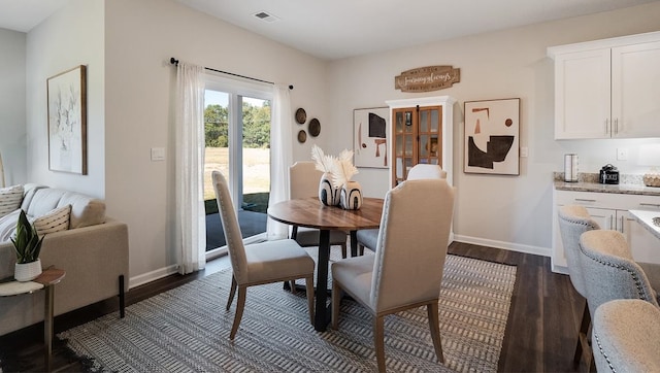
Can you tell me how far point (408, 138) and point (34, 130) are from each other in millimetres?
4607

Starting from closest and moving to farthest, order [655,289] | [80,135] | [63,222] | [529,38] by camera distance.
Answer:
[655,289]
[63,222]
[80,135]
[529,38]

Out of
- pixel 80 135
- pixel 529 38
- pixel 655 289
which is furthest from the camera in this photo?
pixel 529 38

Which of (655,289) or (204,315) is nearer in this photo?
(655,289)

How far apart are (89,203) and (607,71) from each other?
15.3 ft

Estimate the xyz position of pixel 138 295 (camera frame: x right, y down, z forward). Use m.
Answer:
(-1.62, 0.92, 2.88)

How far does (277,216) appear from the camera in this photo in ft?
7.68

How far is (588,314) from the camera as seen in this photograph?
1.85 m

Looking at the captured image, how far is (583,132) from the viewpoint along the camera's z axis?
3.44 metres

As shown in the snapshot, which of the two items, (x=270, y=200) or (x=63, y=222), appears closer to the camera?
(x=63, y=222)

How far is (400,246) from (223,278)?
6.89ft

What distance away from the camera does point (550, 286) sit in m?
3.05

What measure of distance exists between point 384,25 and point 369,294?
10.8 feet

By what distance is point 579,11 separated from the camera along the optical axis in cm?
356

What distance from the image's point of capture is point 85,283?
2332 mm

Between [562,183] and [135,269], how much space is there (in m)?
4.33

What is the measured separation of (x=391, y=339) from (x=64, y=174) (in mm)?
3505

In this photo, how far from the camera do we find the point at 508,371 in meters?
1.89

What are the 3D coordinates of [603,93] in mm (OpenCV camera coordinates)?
(2664, -908, 3301)

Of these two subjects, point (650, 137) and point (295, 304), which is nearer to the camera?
point (295, 304)

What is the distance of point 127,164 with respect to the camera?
9.81ft

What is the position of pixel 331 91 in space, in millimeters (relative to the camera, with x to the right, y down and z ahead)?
(25, -1557, 5539)

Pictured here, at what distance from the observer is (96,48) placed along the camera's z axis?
2.89 metres
